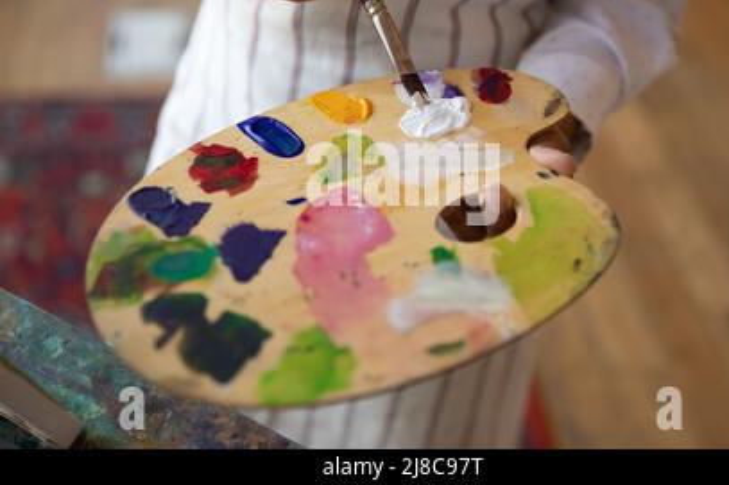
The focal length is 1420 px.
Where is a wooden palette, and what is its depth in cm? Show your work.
Pixel: (337, 267)
Edge pixels: (90, 303), (609, 210)
Apparent size = sqrt((609 - 90)**2 + (303 - 210)**2) = 527 px
Actual size ~ 35.7 cm
Depth = focal length * actual size / apparent size = 1420 * 35.7 / 527 = 96.2 cm
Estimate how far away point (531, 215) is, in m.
1.006
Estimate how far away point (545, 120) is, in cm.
109.8
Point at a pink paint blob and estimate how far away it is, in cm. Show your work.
Pixel: (341, 256)
Edge pixels: (335, 331), (341, 188)
Apparent size = sqrt((341 - 335)**2 + (331 - 188)**2) = 143 px
Actual size ~ 9.9 cm
Depth = focal length * actual size / apparent size = 1420 * 9.9 / 143 = 98.3 cm
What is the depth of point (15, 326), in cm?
107.7
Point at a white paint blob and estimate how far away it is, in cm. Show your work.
Pixel: (452, 299)
Edge pixels: (389, 305), (509, 294)
Apparent size = sqrt((509 - 389)**2 + (305 - 294)**2) = 121 px
Actual size ~ 8.0 cm
Depth = focal length * actual size / apparent size = 1420 * 8.0 / 121 = 93.9 cm
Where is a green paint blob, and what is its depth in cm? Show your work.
Pixel: (554, 251)
Edge pixels: (520, 303), (584, 204)
Apparent size = sqrt((584 - 520)**2 + (303 - 204)**2) = 118 px
Actual size ~ 8.1 cm
Depth = focal length * actual size / apparent size = 1420 * 8.1 / 118 = 97.5 cm
